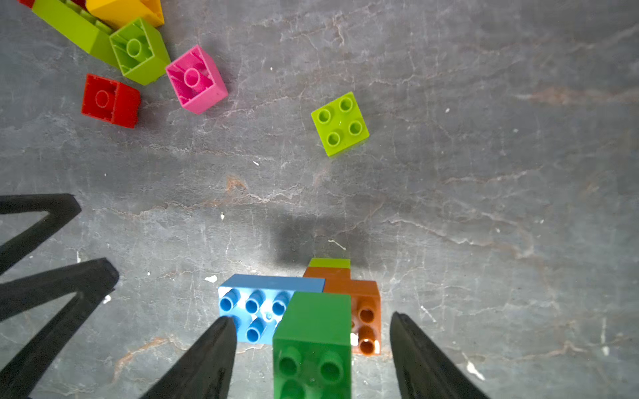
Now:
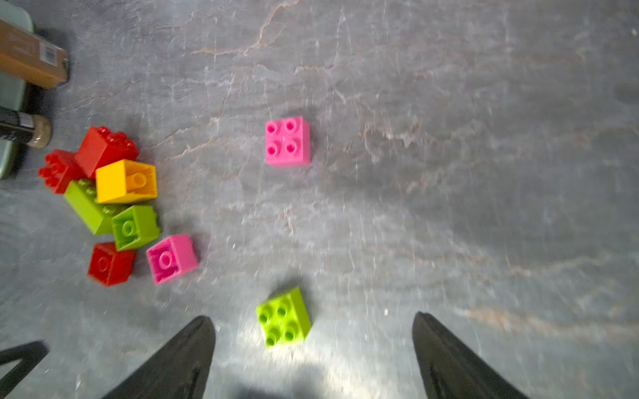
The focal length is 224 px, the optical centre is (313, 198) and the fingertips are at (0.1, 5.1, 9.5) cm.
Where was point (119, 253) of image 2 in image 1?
[124, 86]
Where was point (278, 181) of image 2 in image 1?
out of view
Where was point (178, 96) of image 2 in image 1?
out of view
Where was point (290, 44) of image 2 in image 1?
out of view
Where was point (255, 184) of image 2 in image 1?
out of view
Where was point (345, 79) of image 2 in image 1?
out of view
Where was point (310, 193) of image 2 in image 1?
out of view
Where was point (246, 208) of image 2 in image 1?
[285, 22]
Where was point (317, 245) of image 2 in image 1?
[372, 53]
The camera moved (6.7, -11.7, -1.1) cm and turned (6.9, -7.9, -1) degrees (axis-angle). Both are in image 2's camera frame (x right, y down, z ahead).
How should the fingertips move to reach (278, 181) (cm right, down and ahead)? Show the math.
Same point in image 1: out of view, so can't triangulate
Depth: about 19.6 cm
Right of the camera = (x - centre x) * depth / focal length = (278 - 313) * 19.6 / 224 = -3.1 cm
Down from the camera = (y - centre y) * depth / focal length = (181 - 198) * 19.6 / 224 = -1.5 cm
From the fingertips = (right, down, depth) - fingertips = (-3.1, -1.5, 19.6) - (0.1, 5.1, 9.5) = (-3.2, -6.6, 10.1) cm
Between the fingers? no
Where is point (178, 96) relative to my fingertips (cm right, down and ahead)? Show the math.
Same point in image 1: out of view, so can't triangulate
Depth: about 23.5 cm
Right of the camera: about -14.1 cm
Down from the camera: about -10.0 cm
From the fingertips = (right, down, depth) - fingertips = (-14.1, -10.0, 23.5) - (0.1, 5.1, 9.5) = (-14.2, -15.1, 14.0) cm
Between the fingers? no
